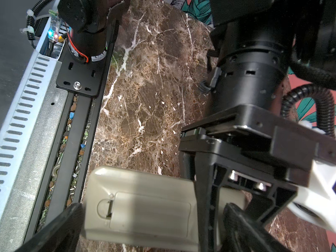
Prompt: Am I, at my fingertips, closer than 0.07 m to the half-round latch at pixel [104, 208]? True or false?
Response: True.

